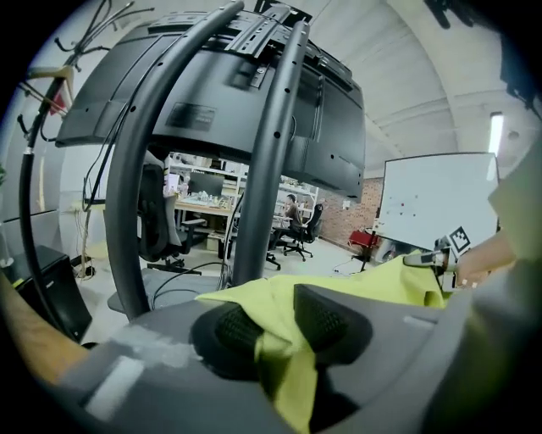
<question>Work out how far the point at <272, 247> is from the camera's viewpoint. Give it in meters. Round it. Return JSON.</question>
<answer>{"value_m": 1.63}</answer>
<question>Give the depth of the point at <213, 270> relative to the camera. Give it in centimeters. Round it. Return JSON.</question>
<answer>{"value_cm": 141}</answer>
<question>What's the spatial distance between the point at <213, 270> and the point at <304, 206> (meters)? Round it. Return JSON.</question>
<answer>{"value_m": 2.50}</answer>
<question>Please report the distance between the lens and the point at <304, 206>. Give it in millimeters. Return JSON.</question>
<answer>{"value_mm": 3162}</answer>
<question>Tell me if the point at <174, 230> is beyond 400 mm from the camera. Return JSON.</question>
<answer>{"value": true}</answer>
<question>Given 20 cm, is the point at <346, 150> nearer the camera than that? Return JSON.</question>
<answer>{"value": false}</answer>
